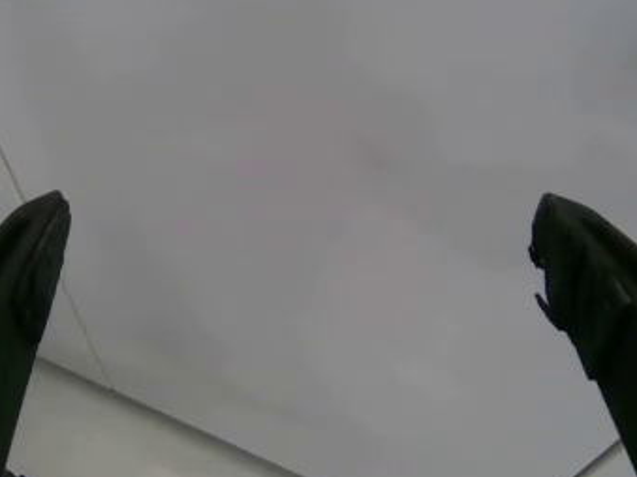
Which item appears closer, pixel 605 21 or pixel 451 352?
pixel 605 21

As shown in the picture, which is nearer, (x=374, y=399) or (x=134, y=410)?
(x=374, y=399)

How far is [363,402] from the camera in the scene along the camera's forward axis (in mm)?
448

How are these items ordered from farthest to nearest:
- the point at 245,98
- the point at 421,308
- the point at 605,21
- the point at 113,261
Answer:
the point at 113,261 > the point at 421,308 > the point at 245,98 > the point at 605,21

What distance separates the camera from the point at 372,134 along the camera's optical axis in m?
0.26

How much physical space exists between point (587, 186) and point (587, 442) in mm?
204

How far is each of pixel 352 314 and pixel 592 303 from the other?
10.34 inches

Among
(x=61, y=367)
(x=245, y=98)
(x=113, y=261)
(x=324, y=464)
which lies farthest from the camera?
(x=61, y=367)

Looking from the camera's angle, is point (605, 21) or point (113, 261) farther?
point (113, 261)

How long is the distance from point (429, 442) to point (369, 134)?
28.2cm

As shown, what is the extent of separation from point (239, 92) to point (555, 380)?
22.7 cm

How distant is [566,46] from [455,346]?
0.19 metres

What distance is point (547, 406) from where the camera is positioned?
1.194ft

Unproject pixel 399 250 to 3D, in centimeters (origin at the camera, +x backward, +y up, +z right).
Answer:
(-30.8, -0.6, 3.9)

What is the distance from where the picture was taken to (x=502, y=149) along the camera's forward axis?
0.24 meters

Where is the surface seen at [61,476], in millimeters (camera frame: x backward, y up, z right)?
(-674, -269, -291)

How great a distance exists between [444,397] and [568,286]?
30.0cm

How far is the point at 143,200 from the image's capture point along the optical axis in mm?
358

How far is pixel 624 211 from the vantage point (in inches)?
9.59

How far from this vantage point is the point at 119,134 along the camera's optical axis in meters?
0.32

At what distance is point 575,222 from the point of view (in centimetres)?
11.6

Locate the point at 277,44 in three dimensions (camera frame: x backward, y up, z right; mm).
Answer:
(-240, 77, -17)

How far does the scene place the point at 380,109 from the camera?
0.25m
